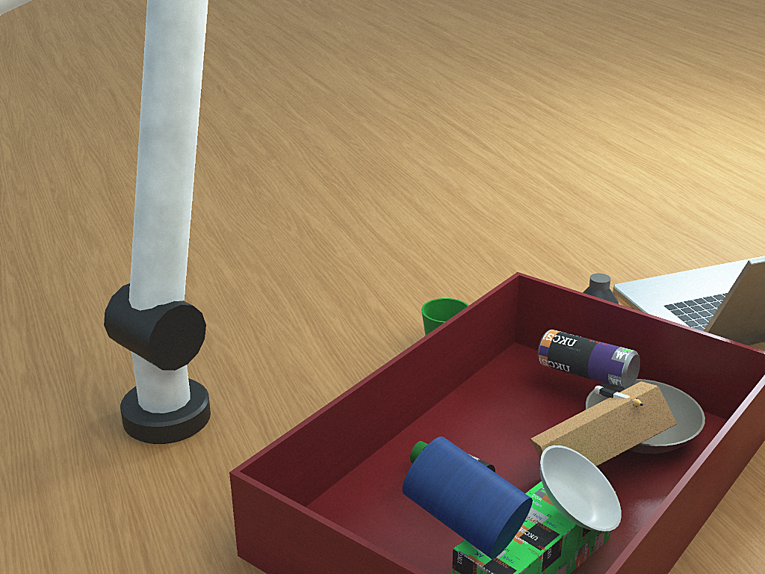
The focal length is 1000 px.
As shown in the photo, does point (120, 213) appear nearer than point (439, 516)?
No

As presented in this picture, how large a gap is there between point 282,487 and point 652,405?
1.481ft

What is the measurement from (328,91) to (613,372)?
1601 millimetres

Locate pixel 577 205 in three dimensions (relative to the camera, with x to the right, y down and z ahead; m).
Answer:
(0.396, -0.164, 2.018)

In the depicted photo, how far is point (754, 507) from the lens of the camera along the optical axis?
120.4cm

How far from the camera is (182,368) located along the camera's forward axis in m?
1.320

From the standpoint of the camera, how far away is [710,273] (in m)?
1.726

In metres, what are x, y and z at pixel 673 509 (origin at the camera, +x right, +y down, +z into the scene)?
(0.306, 0.234, 1.046)

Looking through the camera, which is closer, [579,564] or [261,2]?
[579,564]

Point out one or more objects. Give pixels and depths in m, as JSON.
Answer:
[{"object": "can", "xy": [589, 359], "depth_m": 1.352}, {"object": "box", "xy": [611, 425], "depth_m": 1.194}]

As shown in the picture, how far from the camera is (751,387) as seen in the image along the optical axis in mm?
1318

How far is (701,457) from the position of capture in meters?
1.098

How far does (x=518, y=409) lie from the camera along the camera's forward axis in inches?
54.51

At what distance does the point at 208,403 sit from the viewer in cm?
135.6

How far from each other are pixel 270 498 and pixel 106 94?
1.927 meters

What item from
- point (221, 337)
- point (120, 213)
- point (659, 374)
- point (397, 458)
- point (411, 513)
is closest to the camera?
point (411, 513)

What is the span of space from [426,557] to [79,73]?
2.199 m

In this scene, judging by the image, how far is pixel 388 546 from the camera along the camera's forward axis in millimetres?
1145
